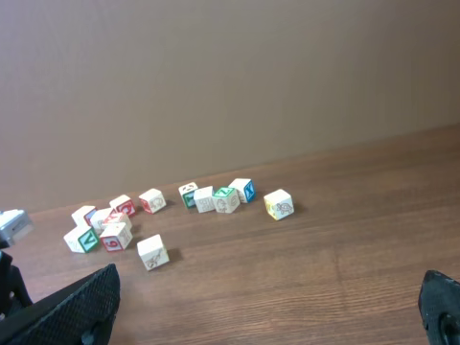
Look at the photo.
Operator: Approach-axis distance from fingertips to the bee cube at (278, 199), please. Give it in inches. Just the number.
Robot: 12.5
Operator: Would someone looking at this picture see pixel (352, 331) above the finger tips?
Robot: no
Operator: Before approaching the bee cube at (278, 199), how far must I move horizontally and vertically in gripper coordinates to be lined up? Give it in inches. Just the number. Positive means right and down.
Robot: (0.4, 5.9)
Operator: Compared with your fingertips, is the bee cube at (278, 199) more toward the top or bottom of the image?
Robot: top
